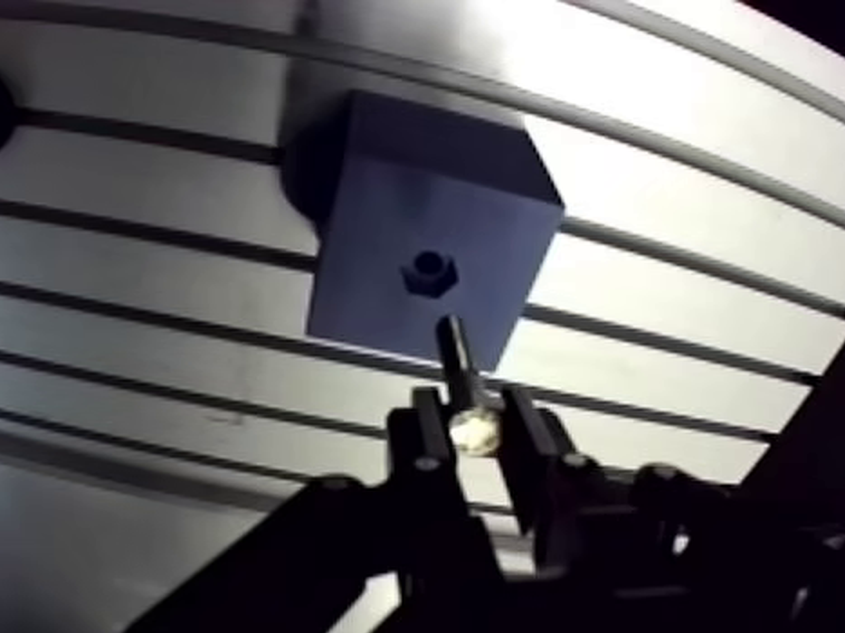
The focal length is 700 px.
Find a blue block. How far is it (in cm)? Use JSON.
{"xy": [380, 201], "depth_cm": 22.2}
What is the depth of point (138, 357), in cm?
36.0
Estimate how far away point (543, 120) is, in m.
0.269
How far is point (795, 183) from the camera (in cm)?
27.4
